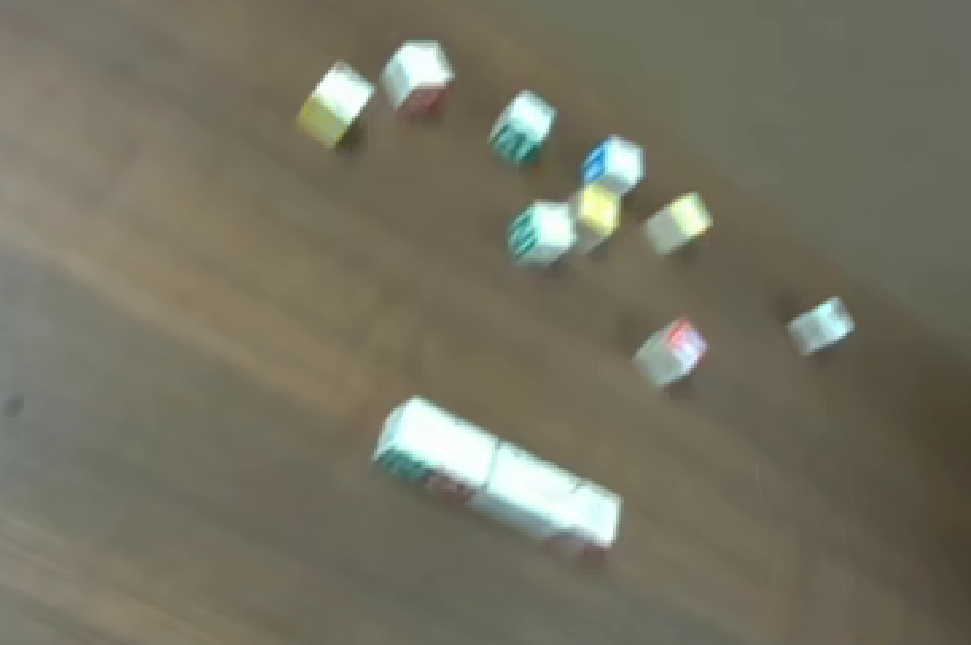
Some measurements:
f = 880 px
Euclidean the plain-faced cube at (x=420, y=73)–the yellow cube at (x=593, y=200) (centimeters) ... 14.8
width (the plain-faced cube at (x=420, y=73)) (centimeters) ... 4.3
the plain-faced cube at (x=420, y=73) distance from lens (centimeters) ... 58.4
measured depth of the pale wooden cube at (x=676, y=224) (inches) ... 26.2
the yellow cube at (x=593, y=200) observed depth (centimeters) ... 61.8
